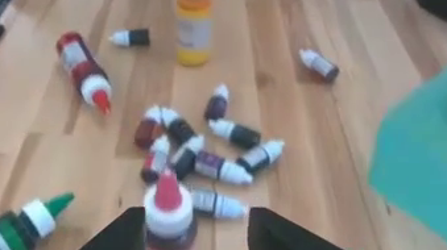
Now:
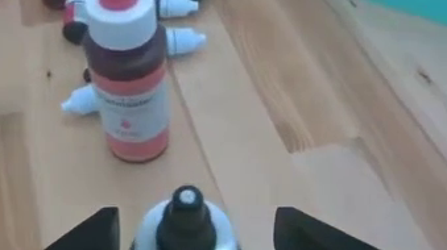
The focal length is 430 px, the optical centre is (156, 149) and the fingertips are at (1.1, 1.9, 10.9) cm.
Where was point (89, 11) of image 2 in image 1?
[144, 200]
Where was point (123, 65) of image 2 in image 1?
[160, 241]
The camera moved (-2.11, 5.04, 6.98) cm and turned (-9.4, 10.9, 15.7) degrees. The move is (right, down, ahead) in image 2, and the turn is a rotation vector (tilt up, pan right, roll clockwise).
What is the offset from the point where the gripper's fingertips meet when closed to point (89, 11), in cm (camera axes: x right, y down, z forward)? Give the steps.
Match in image 1: (144, 200)
Lens distortion: small
Without the rotation = (144, 200) rotated by (9.4, -10.9, -15.7) degrees = (67, 143)
Shift in y = 143 - 11 = 132 px
Pixels from centre = 143 - 149 = -6 px
Depth = (focal length * move down - pixels from centre * move ahead) / shift = (430 * 5.04 - (-6) * 6.98) / 132 = (2167.2 - (-41.88)) / 132 = 2209.08 / 132 = 16.7 cm
Right of the camera = (x - centre x) * depth / focal length = (89 - 156) * 16.7 / 430 = -2.6 cm
Down from the camera = (y - centre y) * depth / focal length = (11 - 149) * 16.7 / 430 = -5.4 cm
From the fingertips = (right, down, depth) - fingertips = (-2.6, -5.4, 16.7) - (1.1, 1.9, 10.9) = (-3.7, -7.3, 5.8) cm
Between the fingers? no
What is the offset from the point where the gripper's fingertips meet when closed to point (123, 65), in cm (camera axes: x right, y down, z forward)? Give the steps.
Match in image 1: (160, 241)
Lens distortion: small
Without the rotation = (160, 241) rotated by (9.4, -10.9, -15.7) degrees = (94, 177)
Shift in y = 177 - 65 = 112 px
Pixels from centre = 177 - 149 = 28 px
Depth = (focal length * move down - pixels from centre * move ahead) / shift = (430 * 5.04 - 28 * 6.98) / 112 = (2167.2 - 195.44) / 112 = 1971.76 / 112 = 17.6 cm
Right of the camera = (x - centre x) * depth / focal length = (123 - 156) * 17.6 / 430 = -1.4 cm
Down from the camera = (y - centre y) * depth / focal length = (65 - 149) * 17.6 / 430 = -3.4 cm
From the fingertips = (right, down, depth) - fingertips = (-1.4, -3.4, 17.6) - (1.1, 1.9, 10.9) = (-2.5, -5.3, 6.7) cm
Between the fingers? no
